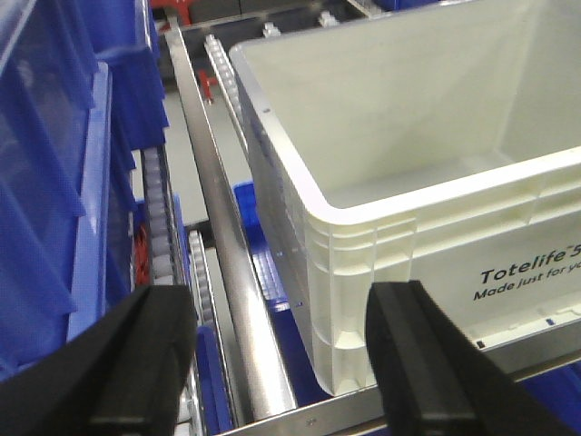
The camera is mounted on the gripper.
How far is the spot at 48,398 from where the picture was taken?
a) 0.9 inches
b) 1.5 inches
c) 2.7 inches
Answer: c) 2.7 inches
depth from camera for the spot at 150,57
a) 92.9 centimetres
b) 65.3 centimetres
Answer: b) 65.3 centimetres
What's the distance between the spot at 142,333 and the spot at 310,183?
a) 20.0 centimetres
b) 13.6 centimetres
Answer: a) 20.0 centimetres
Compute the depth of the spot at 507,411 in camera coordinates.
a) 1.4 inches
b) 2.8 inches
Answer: b) 2.8 inches
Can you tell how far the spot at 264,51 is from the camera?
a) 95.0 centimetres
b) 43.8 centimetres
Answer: b) 43.8 centimetres
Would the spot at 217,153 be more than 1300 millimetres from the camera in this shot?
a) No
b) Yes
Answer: a) No
